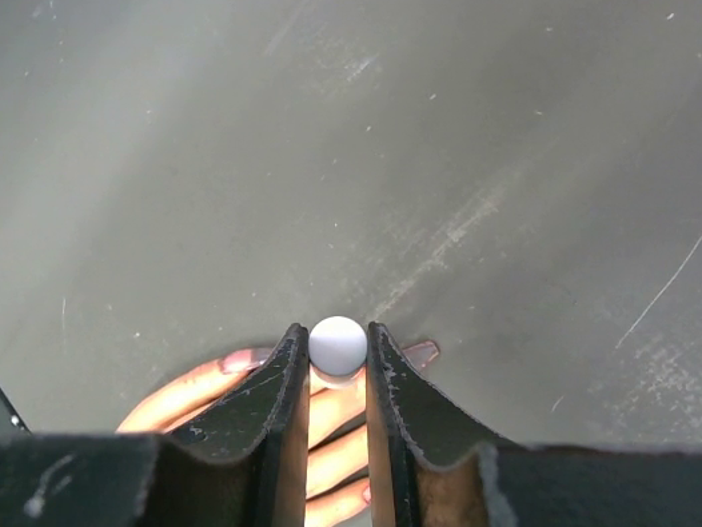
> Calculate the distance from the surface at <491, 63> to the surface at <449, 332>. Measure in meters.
About 0.101 m
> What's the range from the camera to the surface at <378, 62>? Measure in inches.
About 8.1 in
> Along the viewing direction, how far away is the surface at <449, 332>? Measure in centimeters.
About 20.2 cm
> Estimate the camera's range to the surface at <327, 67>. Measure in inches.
About 8.4 in
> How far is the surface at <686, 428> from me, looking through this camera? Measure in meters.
About 0.174 m
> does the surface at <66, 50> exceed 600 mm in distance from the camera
No
